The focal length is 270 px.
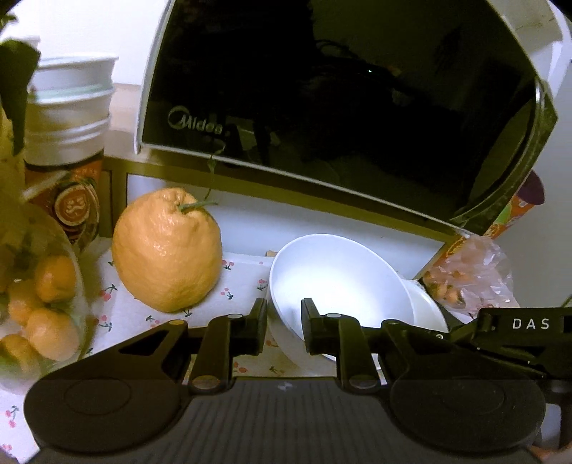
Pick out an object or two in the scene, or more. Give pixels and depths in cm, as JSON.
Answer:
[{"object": "white bowl", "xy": [336, 278], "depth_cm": 21.7}, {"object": "large orange citrus fruit", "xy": [166, 250], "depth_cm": 16.5}, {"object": "black Midea microwave", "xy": [340, 107], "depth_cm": 17.0}, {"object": "tin jar", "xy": [64, 150], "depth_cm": 12.7}]

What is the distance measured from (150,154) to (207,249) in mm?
125

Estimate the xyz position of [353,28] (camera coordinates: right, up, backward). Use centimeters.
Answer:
(4.5, 14.0, -12.7)

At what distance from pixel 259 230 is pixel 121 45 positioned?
17.64 inches

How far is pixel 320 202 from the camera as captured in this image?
0.951 ft

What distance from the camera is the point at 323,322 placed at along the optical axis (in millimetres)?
109

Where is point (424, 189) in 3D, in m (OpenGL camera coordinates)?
(0.138, 0.053, -0.235)

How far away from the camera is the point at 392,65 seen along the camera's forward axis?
147 mm

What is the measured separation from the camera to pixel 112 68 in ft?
0.430

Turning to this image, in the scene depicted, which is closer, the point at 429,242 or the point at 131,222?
the point at 131,222

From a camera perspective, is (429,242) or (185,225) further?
(429,242)

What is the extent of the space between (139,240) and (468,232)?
0.384 meters

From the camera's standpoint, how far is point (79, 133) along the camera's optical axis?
5.13 inches

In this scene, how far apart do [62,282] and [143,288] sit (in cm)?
6.3

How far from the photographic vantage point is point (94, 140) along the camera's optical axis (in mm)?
148

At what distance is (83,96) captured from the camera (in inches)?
4.61

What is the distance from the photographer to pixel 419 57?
141 mm

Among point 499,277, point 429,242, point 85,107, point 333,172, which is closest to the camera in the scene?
point 85,107
